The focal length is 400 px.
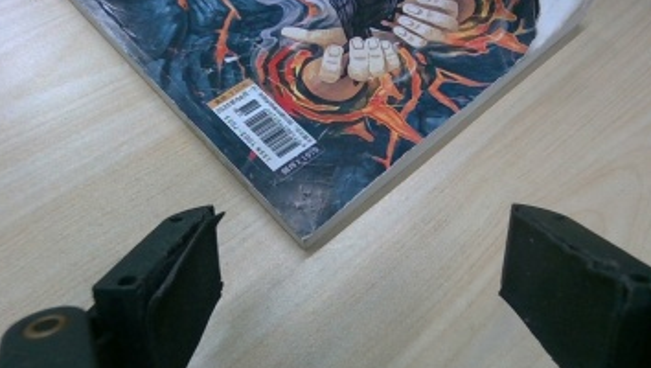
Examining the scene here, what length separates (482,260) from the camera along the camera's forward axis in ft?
0.432

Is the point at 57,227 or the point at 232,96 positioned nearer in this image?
the point at 57,227

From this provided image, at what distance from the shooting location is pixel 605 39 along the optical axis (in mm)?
195

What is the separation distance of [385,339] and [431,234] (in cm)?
3.9

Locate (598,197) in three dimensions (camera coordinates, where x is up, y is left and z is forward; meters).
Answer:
(-0.005, -0.103, 0.147)

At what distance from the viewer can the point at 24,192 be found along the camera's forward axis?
0.134m

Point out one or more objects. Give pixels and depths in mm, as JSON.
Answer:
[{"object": "barcode sticker", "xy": [263, 133], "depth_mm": 143}]

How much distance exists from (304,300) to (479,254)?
6.0 centimetres

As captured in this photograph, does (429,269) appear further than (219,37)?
No

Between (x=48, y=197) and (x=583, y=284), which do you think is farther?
(x=48, y=197)

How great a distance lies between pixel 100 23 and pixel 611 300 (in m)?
0.197

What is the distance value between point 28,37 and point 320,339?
0.570 ft

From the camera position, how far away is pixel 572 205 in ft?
0.476

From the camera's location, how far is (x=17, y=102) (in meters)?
0.154

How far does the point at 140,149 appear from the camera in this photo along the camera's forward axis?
146 mm

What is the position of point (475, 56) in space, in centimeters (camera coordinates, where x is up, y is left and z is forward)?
(5.4, -6.4, 17.0)

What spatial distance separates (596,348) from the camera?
0.063 meters

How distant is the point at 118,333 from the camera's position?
2.37 inches
